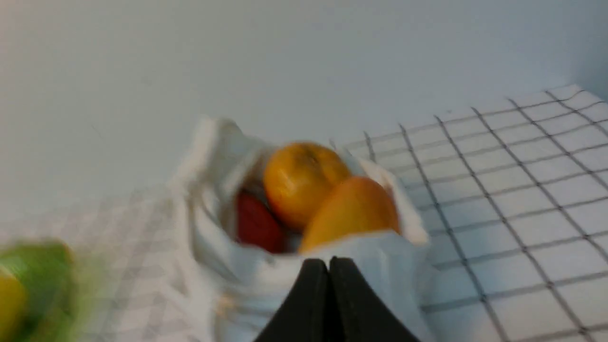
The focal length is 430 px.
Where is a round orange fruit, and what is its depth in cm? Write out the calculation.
Position in the image: (301, 180)
Opposite edges: (272, 211), (327, 148)
Size in the image = sqrt((327 - 272)^2 + (211 - 148)^2) = 84 px
Real size: about 7.6 cm
Depth = focal length * real size / size in the image = 430 * 7.6 / 84 = 38.9 cm
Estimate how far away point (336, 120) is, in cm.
56.4
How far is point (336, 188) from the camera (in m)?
0.359
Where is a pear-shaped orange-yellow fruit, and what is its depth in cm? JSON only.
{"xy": [354, 213], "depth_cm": 31.7}
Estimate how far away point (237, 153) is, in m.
0.411
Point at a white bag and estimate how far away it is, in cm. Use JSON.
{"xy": [380, 251], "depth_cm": 28.6}
